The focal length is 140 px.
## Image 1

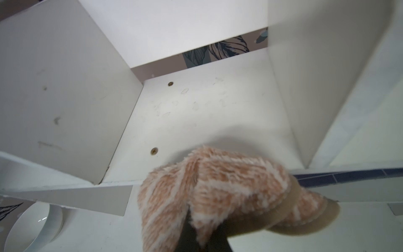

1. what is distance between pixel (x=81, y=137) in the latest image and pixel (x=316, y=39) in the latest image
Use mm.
184
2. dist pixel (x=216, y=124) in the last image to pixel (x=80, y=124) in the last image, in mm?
128
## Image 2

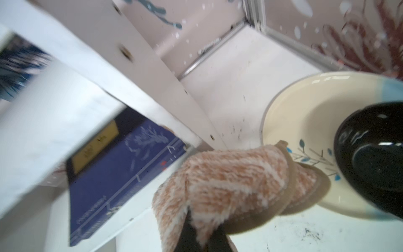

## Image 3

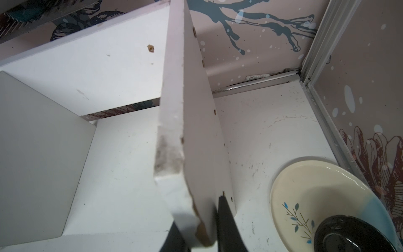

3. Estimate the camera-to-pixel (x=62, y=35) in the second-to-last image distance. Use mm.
61
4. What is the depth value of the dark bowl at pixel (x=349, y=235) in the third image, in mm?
261
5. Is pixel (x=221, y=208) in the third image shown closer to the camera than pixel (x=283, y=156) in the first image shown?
Yes.
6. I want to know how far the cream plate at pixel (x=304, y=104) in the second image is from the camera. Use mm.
261
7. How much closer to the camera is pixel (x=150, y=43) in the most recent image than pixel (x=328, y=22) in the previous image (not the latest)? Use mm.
146
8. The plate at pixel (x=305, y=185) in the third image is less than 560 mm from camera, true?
Yes.
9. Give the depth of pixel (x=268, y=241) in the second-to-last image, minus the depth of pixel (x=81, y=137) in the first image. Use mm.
81
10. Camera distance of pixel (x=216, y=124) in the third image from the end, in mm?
141
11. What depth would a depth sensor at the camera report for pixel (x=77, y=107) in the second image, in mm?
109
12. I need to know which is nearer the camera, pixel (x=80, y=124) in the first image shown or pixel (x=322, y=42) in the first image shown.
pixel (x=322, y=42) in the first image shown
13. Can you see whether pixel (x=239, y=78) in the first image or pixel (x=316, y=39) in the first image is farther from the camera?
pixel (x=239, y=78) in the first image
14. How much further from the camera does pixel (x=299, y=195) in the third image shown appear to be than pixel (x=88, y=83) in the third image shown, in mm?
162
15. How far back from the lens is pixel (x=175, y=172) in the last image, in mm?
52
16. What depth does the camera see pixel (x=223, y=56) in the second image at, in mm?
420
